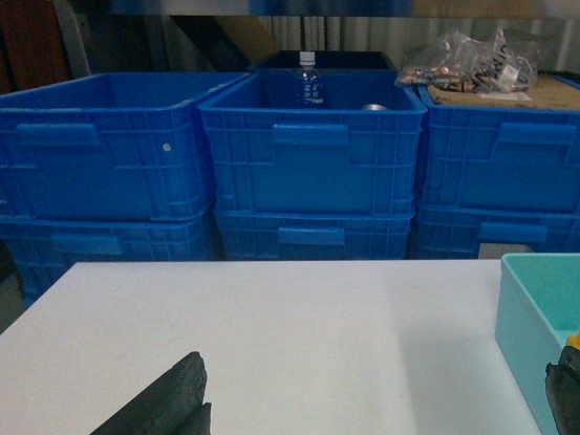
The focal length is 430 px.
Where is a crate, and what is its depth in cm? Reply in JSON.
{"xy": [341, 159], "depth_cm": 59.7}
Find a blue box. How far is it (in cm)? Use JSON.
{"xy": [551, 294], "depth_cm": 46.0}
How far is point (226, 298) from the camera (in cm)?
54.2
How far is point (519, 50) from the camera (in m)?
0.835
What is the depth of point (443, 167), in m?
0.642
